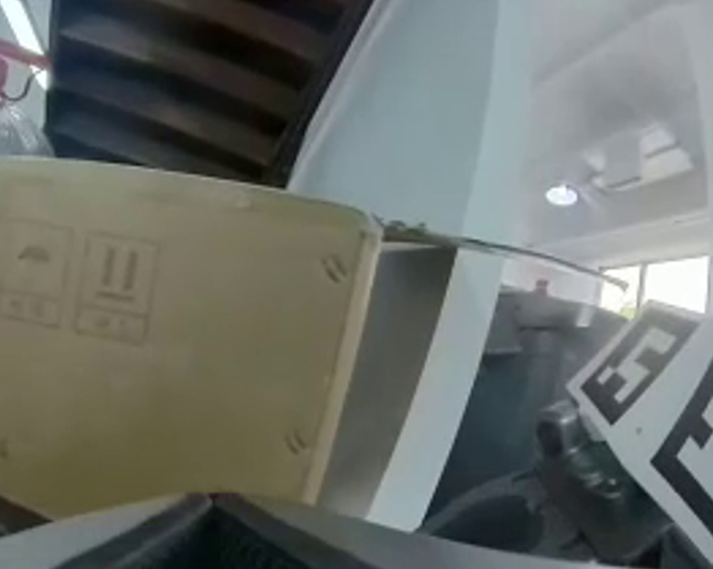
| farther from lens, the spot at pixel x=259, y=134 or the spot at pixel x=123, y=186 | The spot at pixel x=259, y=134. |
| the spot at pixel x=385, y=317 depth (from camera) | 0.768 metres. |
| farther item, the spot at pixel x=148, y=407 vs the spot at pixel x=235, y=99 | The spot at pixel x=235, y=99. |
